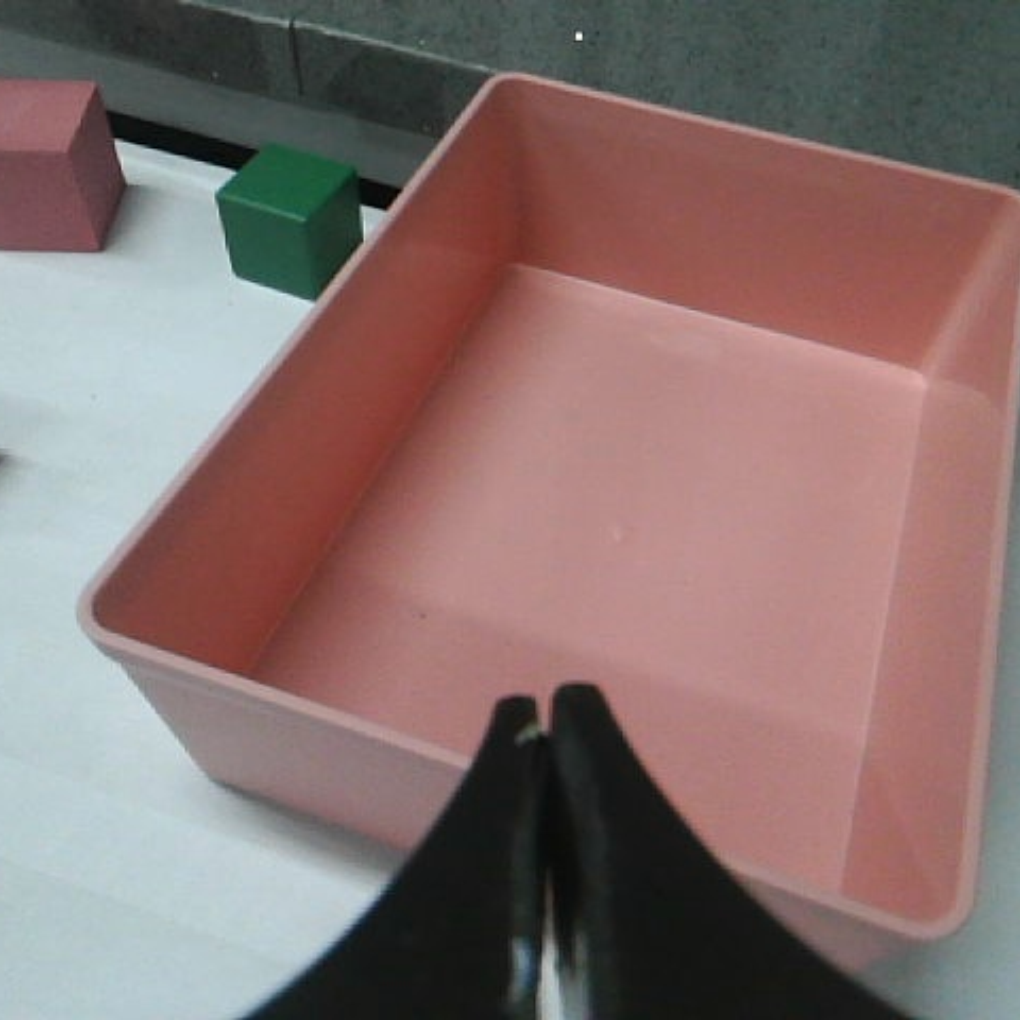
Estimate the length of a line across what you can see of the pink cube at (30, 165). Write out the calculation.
Actual span ≈ 8.0 cm
Edge pixels: (30, 81), (30, 249)
Span in the image = 249 - 81 = 168 px
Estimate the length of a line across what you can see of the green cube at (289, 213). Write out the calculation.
Actual span ≈ 6.7 cm
Edge pixels: (265, 285), (309, 154)
Span in the image = √((309 - 265)² + (285 - 154)²) = 138 px
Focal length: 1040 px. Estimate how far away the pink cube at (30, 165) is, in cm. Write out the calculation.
Depth = focal length × actual span / span in the image = 1040 × 8.0 / 168 = 49.5 cm
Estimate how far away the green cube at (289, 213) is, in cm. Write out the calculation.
Depth = focal length × actual span / span in the image = 1040 × 6.7 / 138 = 50.5 cm
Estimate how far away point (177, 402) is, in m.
0.473
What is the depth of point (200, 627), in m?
0.344
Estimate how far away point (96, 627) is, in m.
0.279
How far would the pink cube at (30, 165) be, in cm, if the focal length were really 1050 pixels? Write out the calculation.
Depth = focal length × actual span / span in the image = 1050 × 8.0 / 168 = 50.0 cm
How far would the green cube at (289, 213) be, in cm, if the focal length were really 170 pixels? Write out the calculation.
Depth = focal length × actual span / span in the image = 170 × 6.7 / 138 = 8.3 cm
